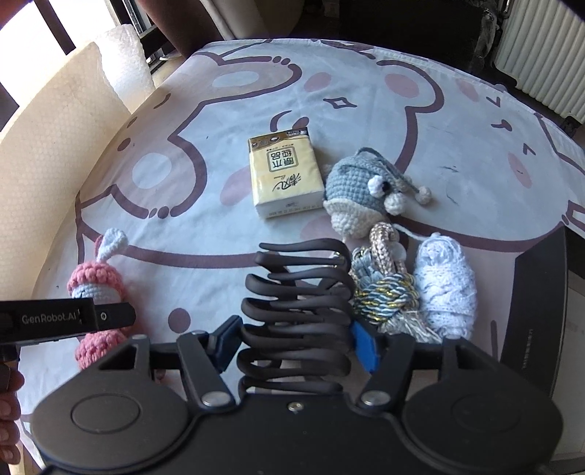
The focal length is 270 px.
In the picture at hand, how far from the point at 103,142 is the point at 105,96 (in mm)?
71

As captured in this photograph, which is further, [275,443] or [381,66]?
[381,66]

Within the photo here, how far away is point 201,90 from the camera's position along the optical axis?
306mm

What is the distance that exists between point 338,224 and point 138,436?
17.1cm

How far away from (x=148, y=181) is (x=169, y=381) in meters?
0.20

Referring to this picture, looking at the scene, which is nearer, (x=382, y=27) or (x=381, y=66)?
(x=381, y=66)

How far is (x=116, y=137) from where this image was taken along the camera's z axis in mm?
310

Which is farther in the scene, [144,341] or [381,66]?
[381,66]

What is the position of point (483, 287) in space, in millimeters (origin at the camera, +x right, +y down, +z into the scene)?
(151, 27, 183)

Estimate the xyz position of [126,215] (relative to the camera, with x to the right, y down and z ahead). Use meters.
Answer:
(-0.180, -0.041, 0.243)

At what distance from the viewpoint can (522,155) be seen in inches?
9.02

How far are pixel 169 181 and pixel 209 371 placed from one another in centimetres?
23.5

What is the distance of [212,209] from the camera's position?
229 millimetres

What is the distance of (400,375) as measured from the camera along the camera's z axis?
0.210ft

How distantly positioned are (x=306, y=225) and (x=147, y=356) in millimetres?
163

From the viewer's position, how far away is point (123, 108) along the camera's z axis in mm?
316

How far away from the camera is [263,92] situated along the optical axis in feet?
0.94

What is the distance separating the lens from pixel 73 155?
255mm

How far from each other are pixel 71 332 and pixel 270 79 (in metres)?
0.34

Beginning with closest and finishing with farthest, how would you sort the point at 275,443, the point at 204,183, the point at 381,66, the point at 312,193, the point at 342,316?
1. the point at 275,443
2. the point at 342,316
3. the point at 312,193
4. the point at 204,183
5. the point at 381,66

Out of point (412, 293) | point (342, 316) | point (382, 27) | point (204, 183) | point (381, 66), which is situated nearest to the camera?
point (342, 316)

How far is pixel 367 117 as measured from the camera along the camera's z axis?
25.5 centimetres

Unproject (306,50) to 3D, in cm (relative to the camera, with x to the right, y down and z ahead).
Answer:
(1.2, -29.2, 31.1)
